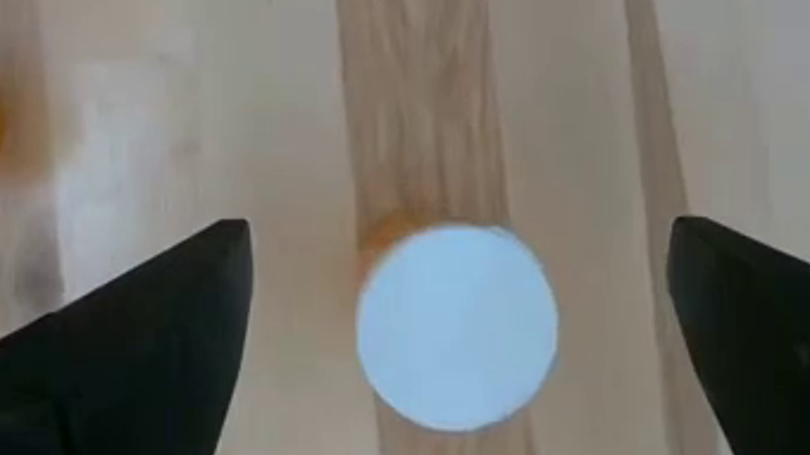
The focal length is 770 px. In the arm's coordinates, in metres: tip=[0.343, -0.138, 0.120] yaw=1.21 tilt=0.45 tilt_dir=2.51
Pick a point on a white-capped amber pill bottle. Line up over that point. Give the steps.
White-capped amber pill bottle: at (456, 325)
Spot straight below the gripper: (412, 229)
Offset right in the image ≈ 0.009 m
Offset up in the image ≈ -0.021 m
Image right, in the arm's axes = (cos(yaw), sin(yaw)) = (cos(1.21), sin(1.21)) = (0.353, 0.936)
Image up, in the arm's axes = (-sin(yaw), cos(yaw)) = (-0.936, 0.353)
Move = offset right * image right + offset up * image up = 0.009 * (0.353, 0.936) + (-0.021) * (-0.936, 0.353) = (0.023, 0.001) m
Target = tip + move = (0.343, -0.138) + (0.023, 0.001) = (0.366, -0.137) m
Length of the move = sqrt(0.023^2 + 0.001^2) = 0.023 m
Lined up before the move (within 0.02 m)? 0.023 >= 0.02, so no
